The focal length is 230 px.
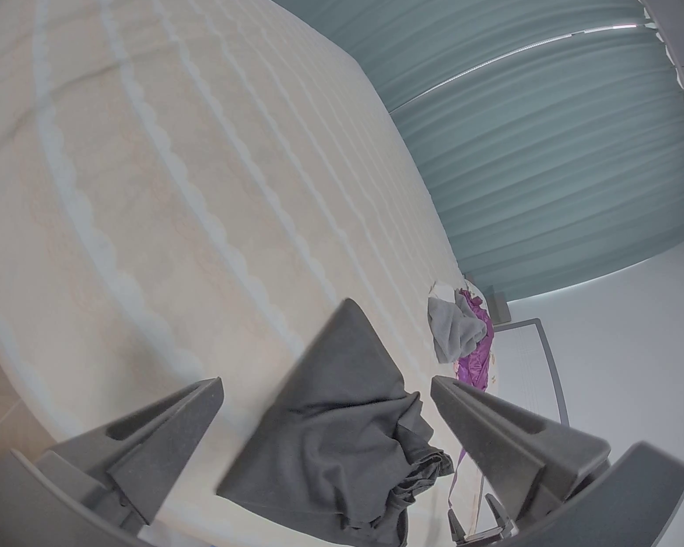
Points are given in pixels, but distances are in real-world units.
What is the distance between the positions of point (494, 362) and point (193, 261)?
1.24 metres

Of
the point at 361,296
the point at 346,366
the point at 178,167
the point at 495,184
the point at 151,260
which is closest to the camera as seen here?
the point at 151,260

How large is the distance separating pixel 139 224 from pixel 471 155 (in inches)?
66.66

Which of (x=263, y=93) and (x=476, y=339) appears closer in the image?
(x=263, y=93)

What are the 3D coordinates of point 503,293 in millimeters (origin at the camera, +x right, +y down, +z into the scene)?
(1344, 169, 1677)

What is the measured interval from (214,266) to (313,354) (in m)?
0.11

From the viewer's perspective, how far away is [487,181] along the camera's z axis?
132.0 cm

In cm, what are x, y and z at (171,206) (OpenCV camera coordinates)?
(-11.6, -4.6, 12.8)

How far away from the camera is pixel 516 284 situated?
1.59 meters

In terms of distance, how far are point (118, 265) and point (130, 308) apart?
0.03m

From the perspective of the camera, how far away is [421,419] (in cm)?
32.3

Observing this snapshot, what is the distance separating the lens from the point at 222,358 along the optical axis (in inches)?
5.26

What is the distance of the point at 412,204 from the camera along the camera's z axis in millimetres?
712

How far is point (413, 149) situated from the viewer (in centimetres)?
140.5

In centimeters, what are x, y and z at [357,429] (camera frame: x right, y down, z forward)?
(1.6, 14.1, 18.3)

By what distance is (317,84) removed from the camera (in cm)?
39.2

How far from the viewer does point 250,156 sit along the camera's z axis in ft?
0.66

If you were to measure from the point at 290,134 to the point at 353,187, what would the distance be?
0.14 meters

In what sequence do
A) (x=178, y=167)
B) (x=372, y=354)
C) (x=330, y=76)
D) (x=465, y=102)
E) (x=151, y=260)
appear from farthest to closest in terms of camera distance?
(x=465, y=102), (x=330, y=76), (x=372, y=354), (x=178, y=167), (x=151, y=260)

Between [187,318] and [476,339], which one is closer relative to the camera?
[187,318]

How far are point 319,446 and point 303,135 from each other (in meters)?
0.36

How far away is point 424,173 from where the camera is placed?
1.47m

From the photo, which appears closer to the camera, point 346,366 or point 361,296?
point 346,366
